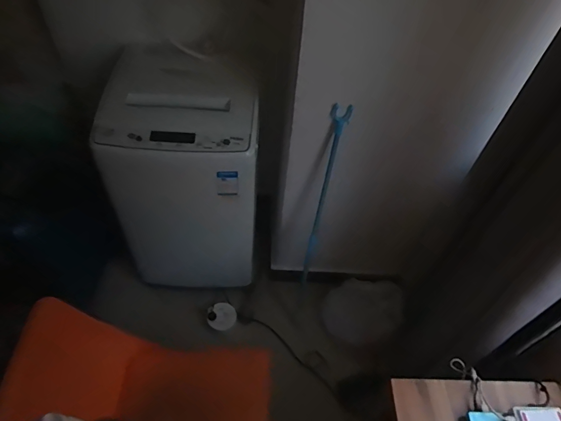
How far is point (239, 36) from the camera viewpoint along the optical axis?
1.479m

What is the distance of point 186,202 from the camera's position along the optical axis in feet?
4.336

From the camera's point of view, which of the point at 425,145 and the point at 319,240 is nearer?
the point at 425,145

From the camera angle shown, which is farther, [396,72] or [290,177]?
[290,177]

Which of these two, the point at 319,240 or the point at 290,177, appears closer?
the point at 290,177

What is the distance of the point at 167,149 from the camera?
1.211 meters

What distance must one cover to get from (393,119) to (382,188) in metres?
0.235

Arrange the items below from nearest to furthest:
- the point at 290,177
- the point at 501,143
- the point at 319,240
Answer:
the point at 501,143
the point at 290,177
the point at 319,240

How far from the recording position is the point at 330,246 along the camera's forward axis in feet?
5.024

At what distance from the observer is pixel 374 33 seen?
1.032 meters

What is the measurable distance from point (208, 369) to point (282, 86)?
107.4 cm

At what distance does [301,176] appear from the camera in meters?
1.377

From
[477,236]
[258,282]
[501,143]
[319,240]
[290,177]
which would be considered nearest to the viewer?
[501,143]

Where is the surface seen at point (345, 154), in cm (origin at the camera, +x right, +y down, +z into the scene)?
(20.3, -17.7, 127.0)

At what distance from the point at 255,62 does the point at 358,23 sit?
631mm

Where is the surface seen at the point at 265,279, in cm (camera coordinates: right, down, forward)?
(-7.0, 31.8, 187.7)

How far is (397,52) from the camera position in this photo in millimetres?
1081

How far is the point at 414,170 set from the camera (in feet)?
4.189

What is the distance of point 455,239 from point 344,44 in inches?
27.64

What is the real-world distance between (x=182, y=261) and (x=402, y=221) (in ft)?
2.738

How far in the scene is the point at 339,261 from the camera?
156.2 centimetres

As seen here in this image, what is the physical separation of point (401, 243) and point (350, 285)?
16.62 inches

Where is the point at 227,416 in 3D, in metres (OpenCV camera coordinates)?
(-0.154, 0.603, 1.188)
